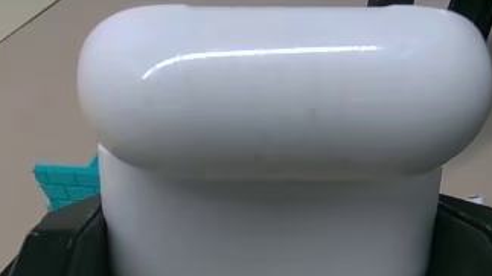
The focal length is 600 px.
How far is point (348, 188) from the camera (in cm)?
8.2
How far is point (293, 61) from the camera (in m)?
0.067
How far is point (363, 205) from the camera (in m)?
0.082
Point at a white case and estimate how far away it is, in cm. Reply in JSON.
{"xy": [282, 166], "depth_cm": 7.1}
